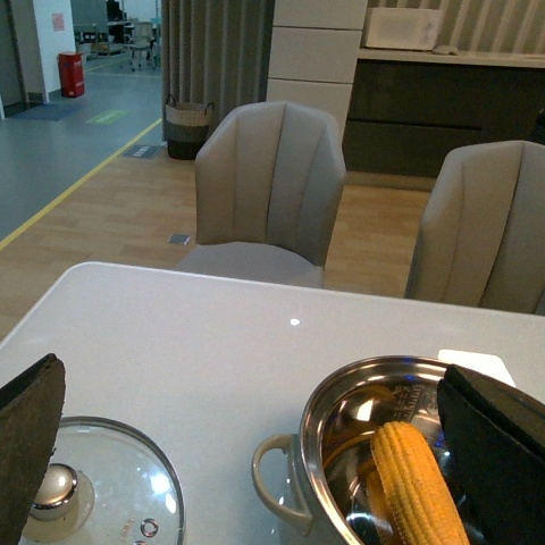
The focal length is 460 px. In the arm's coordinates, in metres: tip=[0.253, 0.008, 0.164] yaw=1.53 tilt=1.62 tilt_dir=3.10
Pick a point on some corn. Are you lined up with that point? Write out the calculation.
Corn: at (416, 486)
Where the gripper would land, going straight down: below the picture
Gap right in the picture ≈ 0.150 m
Gap up in the picture ≈ 0.144 m
Picture right, in the arm's axes = (cos(yaw), sin(yaw)) = (cos(1.53), sin(1.53)) = (0.041, 0.999)
Picture up, in the arm's axes = (-sin(yaw), cos(yaw)) = (-0.999, 0.041)
Move = gap right × picture right + gap up × picture up = 0.150 × (0.041, 0.999) + 0.144 × (-0.999, 0.041) = (-0.138, 0.156) m
Target = tip + move = (0.253, 0.008) + (-0.138, 0.156) = (0.115, 0.164) m
Distance to move = √((-0.138)² + 0.156²) = 0.208 m
Lined up (within 0.02 m)? 0.208 ≥ 0.02, so no
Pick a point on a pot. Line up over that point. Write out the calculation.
Pot: at (290, 511)
Where the gripper would land, going straight down: below the picture
Gap right in the picture ≈ 0.058 m
Gap up in the picture ≈ 0.139 m
Picture right, in the arm's axes = (cos(yaw), sin(yaw)) = (cos(1.53), sin(1.53)) = (0.041, 0.999)
Picture up, in the arm's axes = (-sin(yaw), cos(yaw)) = (-0.999, 0.041)
Move = gap right × picture right + gap up × picture up = 0.058 × (0.041, 0.999) + 0.139 × (-0.999, 0.041) = (-0.136, 0.064) m
Target = tip + move = (0.253, 0.008) + (-0.136, 0.064) = (0.117, 0.072) m
Distance to move = √((-0.136)² + 0.064²) = 0.150 m
Lined up to begin with (within 0.02 m)? 0.150 ≥ 0.02, so no
